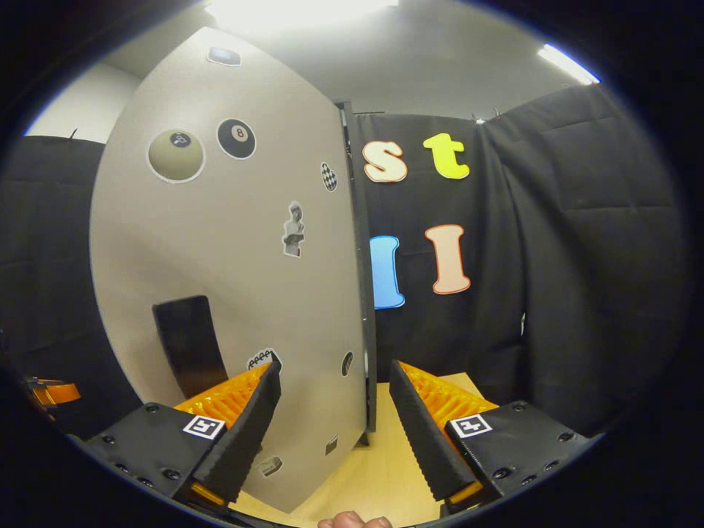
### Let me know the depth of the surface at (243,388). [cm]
Approximately 10.2 cm.

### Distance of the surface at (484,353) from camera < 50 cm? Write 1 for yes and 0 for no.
0

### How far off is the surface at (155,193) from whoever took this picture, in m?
Approximately 0.096 m.

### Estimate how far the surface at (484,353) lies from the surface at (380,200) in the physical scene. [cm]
Approximately 86.5 cm.

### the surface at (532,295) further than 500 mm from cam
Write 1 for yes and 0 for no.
1

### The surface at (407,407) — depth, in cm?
Approximately 10.2 cm.

